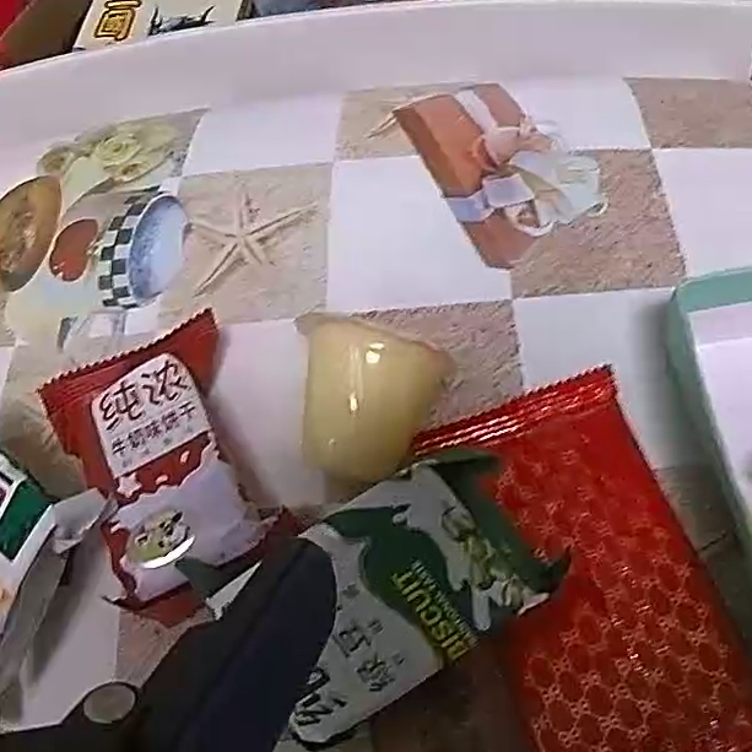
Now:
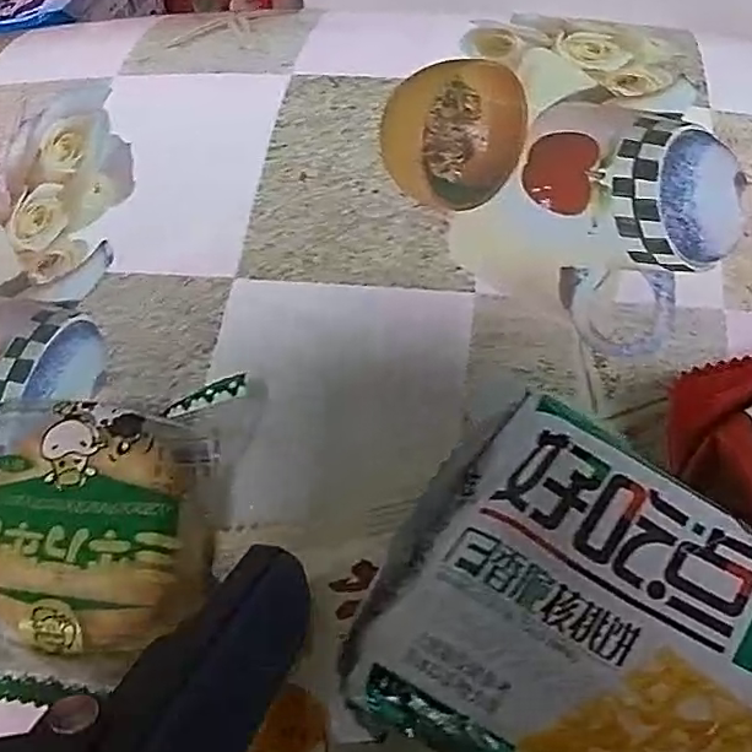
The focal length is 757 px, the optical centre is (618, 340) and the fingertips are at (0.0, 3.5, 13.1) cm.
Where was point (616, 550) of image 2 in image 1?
out of view
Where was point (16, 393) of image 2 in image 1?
out of view
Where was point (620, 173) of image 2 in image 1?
[106, 243]
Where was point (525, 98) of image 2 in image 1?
[61, 200]
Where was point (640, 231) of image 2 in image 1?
[112, 283]
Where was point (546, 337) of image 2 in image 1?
[46, 369]
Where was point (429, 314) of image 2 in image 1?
out of view
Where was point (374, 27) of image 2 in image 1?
out of view
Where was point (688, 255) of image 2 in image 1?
[140, 295]
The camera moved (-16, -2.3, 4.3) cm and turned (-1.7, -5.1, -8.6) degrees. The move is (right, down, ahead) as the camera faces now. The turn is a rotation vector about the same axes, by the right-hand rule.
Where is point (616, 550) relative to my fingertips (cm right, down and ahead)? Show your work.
Match in image 1: out of view, so can't triangulate
Depth ≈ 10.5 cm
Right of the camera = (x - centre x) × depth / focal length = (616 - 618) × 10.5 / 757 = 0.0 cm
Down from the camera = (y - centre y) × depth / focal length = (550 - 340) × 10.5 / 757 = 2.9 cm
Offset = (right, down, depth) - fingertips = (0.0, 2.9, 10.5) - (0.0, 3.5, 13.1) = (0.0, -0.6, -2.6) cm
Would closing now pinch that exact spot? maybe
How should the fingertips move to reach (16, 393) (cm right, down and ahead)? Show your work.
Match in image 1: out of view, so can't triangulate
Depth ≈ 14.4 cm
Right of the camera ≈ -15.0 cm
Down from the camera ≈ 1.3 cm
Offset = (right, down, depth) - fingertips = (-15.0, 1.3, 14.4) - (0.0, 3.5, 13.1) = (-15.0, -2.2, 1.3) cm
Would closing now pinch that exact spot? no
